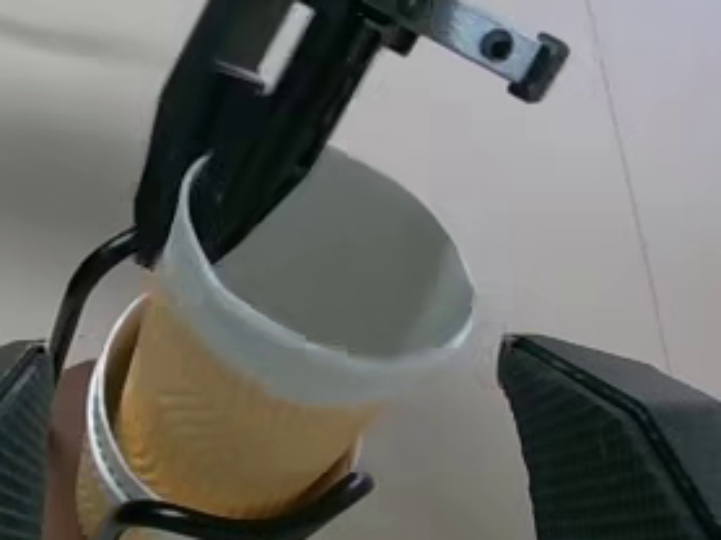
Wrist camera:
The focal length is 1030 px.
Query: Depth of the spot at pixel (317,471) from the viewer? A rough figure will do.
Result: 251 mm
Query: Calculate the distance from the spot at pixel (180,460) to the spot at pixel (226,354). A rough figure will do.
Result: 45 mm
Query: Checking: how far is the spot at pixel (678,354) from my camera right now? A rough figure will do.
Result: 468 mm
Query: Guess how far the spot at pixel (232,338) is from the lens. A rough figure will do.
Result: 208 mm
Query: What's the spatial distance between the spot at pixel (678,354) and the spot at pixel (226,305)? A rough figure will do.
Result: 310 mm
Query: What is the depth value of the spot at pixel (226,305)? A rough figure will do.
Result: 203 mm
